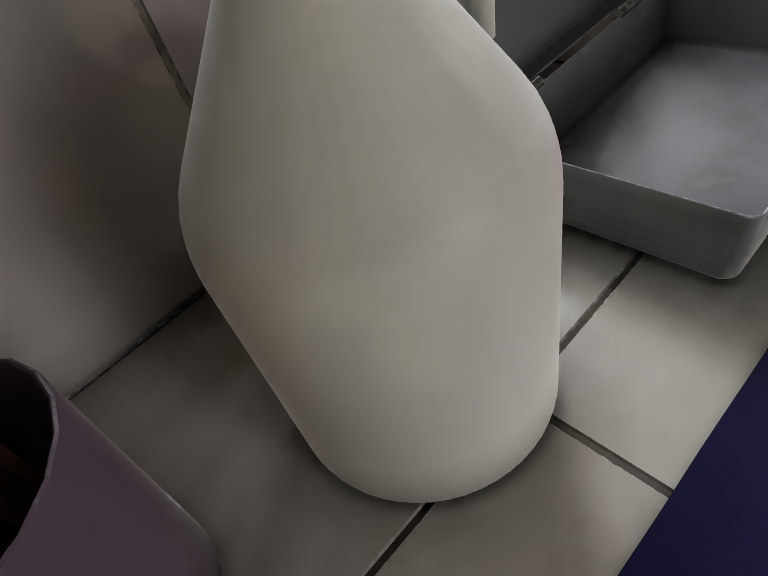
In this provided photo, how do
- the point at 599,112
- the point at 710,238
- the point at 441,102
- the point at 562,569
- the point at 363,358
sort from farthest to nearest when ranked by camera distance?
the point at 599,112, the point at 710,238, the point at 562,569, the point at 363,358, the point at 441,102

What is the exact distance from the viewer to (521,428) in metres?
0.240

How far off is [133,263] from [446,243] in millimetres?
260

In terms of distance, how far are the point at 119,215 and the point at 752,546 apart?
350mm

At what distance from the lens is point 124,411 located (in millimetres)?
340

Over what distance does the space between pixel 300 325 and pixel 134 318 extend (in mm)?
241

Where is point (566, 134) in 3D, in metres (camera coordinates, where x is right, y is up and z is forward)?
(0.136, 0.115, 0.422)

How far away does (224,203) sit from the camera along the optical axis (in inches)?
6.39

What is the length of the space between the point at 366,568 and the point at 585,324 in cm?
17.0

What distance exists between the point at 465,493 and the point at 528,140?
0.533 feet

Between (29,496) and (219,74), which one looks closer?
(219,74)

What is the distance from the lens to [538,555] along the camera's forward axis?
0.787 ft

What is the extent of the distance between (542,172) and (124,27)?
239 millimetres

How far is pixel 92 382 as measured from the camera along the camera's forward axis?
0.363 m

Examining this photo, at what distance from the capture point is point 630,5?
1.409 ft

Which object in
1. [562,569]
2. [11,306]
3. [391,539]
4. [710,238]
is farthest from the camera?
[11,306]

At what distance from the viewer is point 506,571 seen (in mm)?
238

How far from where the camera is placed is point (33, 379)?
195 mm

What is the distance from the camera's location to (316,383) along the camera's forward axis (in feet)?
0.632

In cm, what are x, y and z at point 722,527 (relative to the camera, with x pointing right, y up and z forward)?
(13.8, -9.8, 23.1)

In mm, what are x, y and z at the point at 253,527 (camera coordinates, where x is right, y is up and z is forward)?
(-63, -116, 274)

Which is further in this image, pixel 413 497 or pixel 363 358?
pixel 413 497

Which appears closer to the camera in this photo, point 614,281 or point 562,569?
point 562,569
